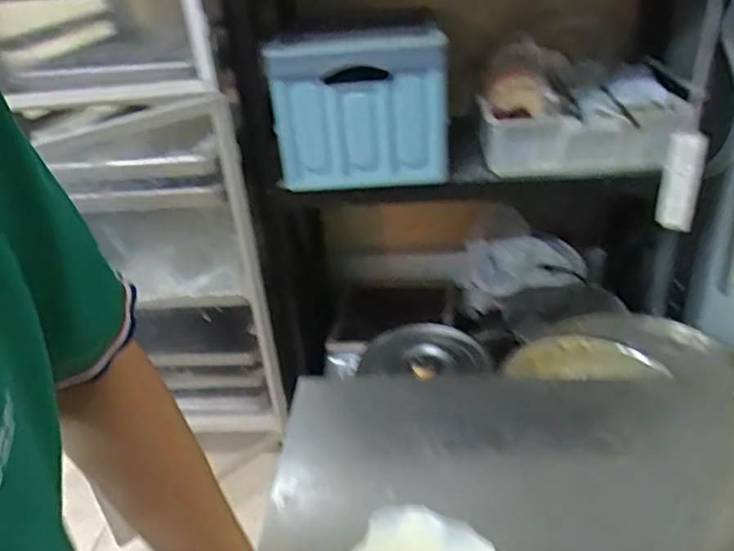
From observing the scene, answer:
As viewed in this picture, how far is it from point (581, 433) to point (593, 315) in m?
0.818

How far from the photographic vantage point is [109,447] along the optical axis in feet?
1.280

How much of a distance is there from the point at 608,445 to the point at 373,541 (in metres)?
0.301

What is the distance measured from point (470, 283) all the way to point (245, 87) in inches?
37.12

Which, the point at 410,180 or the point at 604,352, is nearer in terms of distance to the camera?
the point at 604,352

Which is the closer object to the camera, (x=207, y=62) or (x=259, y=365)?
(x=207, y=62)

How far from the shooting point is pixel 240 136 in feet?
4.388

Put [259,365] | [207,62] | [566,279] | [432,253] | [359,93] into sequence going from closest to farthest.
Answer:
[207,62], [359,93], [259,365], [566,279], [432,253]

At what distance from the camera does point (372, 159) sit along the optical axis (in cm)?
132.7

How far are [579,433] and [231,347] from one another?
1.028 m

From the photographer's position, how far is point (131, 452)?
1.285ft

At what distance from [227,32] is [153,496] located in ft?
3.647

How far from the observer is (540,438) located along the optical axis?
2.234 feet

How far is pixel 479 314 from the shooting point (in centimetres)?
189.8

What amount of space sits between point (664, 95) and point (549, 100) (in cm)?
43.6

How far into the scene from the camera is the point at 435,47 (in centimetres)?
134.3

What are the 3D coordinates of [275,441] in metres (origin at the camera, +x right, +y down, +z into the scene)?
(-0.248, 0.452, 1.627)

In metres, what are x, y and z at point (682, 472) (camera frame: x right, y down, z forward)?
(0.323, 0.201, 0.611)

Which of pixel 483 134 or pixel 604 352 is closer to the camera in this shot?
pixel 604 352

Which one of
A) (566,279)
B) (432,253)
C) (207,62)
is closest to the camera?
(207,62)

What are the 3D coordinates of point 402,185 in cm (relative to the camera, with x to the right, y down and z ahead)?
(8.0, -20.1, 134.6)

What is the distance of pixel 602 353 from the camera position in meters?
1.182

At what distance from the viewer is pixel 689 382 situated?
0.673m
